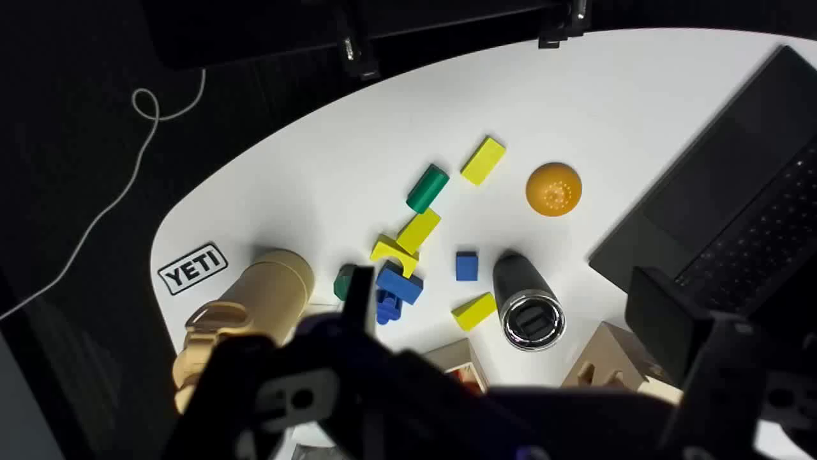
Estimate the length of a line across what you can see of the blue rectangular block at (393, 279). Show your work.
Real size ≈ 6.2 cm
Edges: (380, 272), (419, 294)
Apparent size = √((419 − 380)² + (294 − 272)²) = 45 px
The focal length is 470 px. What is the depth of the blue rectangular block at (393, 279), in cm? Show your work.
Distance from the camera = focal length × real size ÷ apparent size = 470 × 6.2 ÷ 45 = 64.8 cm
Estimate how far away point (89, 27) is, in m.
1.25
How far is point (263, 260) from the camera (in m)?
0.63
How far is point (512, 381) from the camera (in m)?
0.71
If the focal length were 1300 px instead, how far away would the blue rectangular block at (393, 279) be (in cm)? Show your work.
Distance from the camera = focal length × real size ÷ apparent size = 1300 × 6.2 ÷ 45 = 179.1 cm
